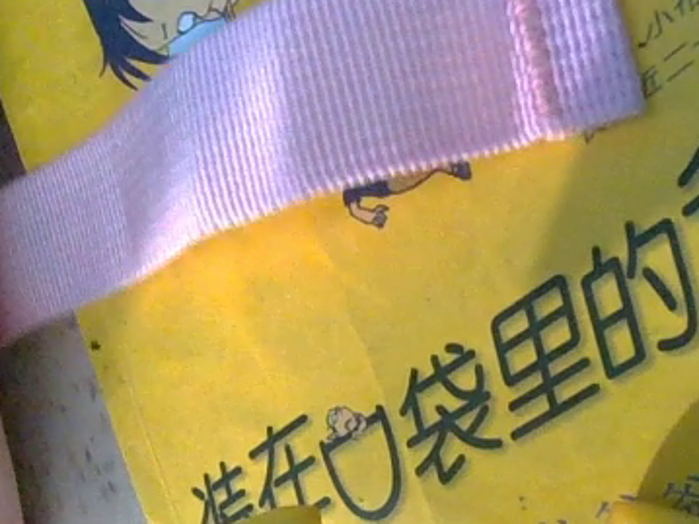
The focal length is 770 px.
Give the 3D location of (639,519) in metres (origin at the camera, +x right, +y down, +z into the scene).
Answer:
(0.032, 0.029, 0.081)

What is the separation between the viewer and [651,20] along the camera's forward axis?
0.08 metres

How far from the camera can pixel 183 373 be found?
0.422 feet

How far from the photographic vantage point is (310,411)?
4.51 inches

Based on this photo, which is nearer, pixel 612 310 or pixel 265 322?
pixel 612 310

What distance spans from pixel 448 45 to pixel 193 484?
82 mm

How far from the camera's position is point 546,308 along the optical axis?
0.09 meters

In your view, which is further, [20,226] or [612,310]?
[20,226]

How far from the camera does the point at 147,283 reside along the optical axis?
130mm

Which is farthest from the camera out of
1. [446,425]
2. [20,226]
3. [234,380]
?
[20,226]

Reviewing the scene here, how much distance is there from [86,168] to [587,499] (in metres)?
0.10

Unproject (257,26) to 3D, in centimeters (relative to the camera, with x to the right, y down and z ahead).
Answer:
(-1.2, -3.1, 10.1)

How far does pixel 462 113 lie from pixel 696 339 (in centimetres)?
3.8

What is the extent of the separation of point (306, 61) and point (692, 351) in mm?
59

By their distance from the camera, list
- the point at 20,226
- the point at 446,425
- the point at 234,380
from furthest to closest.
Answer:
the point at 20,226 → the point at 234,380 → the point at 446,425

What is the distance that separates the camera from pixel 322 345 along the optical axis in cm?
11.3

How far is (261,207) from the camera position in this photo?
0.10 metres

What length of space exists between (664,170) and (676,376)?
0.078ft

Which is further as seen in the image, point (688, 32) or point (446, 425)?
point (446, 425)

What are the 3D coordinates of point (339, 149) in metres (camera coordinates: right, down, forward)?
(-0.001, -0.014, 0.097)

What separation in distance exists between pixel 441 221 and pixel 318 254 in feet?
0.07

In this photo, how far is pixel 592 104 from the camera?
8.4 centimetres

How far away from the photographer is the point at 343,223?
0.11 metres
